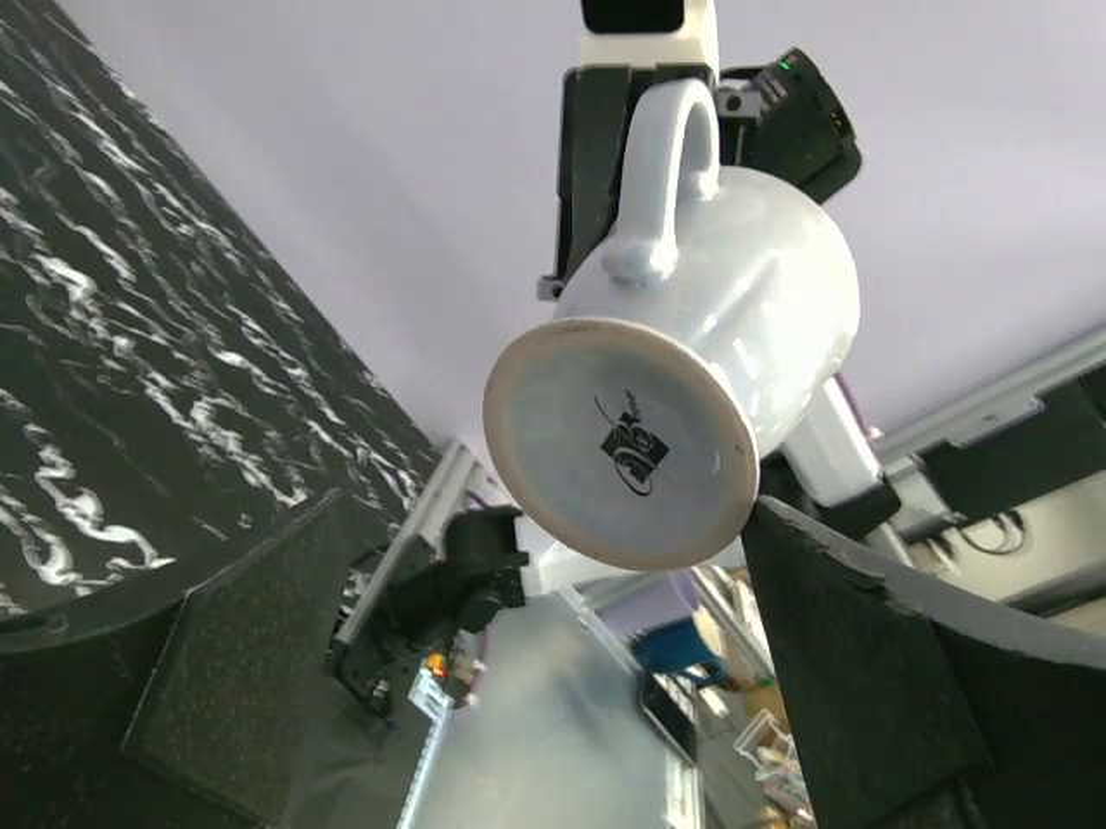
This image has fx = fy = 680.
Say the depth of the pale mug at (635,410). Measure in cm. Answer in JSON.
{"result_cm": 14}
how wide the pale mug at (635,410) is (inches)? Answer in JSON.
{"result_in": 3}
